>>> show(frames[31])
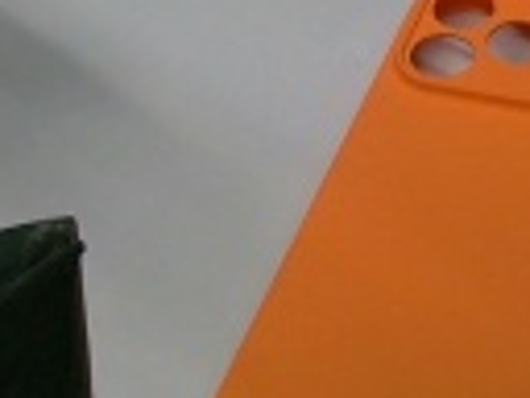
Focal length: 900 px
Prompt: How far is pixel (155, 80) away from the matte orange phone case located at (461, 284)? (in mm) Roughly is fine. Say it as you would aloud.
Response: one hundred twenty millimetres

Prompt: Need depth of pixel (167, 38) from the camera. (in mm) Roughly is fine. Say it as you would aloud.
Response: two hundred eighty millimetres

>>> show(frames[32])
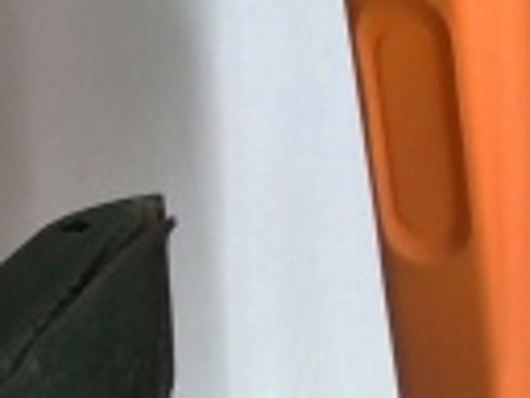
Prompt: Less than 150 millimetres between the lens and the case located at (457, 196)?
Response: yes

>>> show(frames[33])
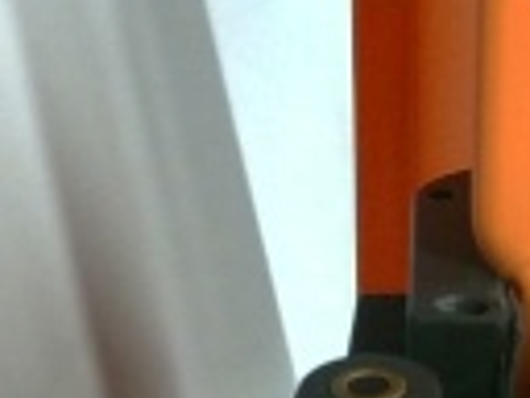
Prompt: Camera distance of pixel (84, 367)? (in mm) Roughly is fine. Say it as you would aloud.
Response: one hundred fifty-seven millimetres

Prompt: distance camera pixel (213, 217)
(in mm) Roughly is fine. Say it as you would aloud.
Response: one hundred eighty-eight millimetres

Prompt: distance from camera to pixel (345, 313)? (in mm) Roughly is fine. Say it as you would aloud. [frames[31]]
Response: one hundred ninety-three millimetres

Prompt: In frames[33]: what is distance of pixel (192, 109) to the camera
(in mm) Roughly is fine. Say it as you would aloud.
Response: one hundred ninety-one millimetres

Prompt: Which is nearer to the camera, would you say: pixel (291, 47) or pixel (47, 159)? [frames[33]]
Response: pixel (47, 159)

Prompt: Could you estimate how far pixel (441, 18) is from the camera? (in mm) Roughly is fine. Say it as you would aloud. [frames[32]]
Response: seventy-four millimetres

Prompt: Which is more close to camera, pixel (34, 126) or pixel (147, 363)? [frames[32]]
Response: pixel (147, 363)

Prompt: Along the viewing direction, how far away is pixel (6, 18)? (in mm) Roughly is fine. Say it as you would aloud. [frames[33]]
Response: one hundred sixty-one millimetres

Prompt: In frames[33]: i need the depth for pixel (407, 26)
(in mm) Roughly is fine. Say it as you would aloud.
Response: one hundred nineteen millimetres

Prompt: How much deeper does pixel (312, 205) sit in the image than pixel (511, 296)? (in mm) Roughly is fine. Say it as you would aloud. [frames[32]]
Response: one hundred ninety-one millimetres

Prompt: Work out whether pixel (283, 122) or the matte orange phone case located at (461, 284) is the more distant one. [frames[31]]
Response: pixel (283, 122)

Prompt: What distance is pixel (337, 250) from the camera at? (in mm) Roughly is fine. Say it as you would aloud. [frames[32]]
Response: two hundred ninety-six millimetres

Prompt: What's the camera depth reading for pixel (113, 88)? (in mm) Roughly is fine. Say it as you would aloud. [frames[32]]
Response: one hundred ninety-three millimetres

